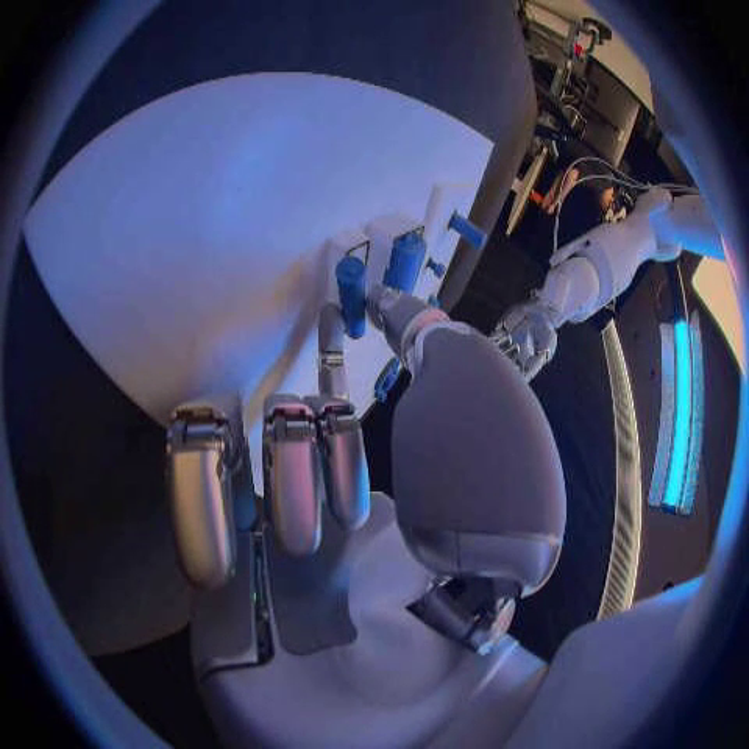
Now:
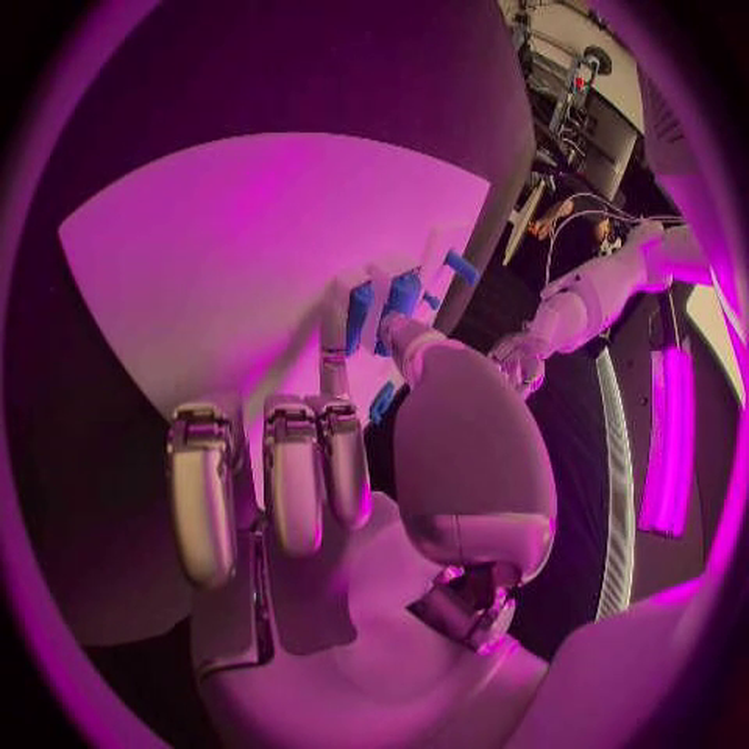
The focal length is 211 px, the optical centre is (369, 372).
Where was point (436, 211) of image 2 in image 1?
[438, 168]
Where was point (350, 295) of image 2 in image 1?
[347, 258]
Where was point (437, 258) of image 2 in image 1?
[442, 218]
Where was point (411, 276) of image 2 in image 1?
[414, 237]
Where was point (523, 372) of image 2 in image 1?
[535, 342]
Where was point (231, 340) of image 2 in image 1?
[214, 320]
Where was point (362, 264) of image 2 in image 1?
[360, 223]
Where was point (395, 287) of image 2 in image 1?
[397, 249]
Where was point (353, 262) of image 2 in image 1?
[349, 223]
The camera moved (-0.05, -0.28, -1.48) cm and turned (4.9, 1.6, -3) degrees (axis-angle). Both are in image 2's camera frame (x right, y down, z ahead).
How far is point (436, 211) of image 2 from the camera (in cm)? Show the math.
In image 1: (438, 168)
Lens distortion: too large to triangulate
Depth by eye ≈ 16.9 cm
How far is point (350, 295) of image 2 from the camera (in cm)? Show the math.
In image 1: (347, 258)
Lens distortion: too large to triangulate
Depth by eye ≈ 12.6 cm
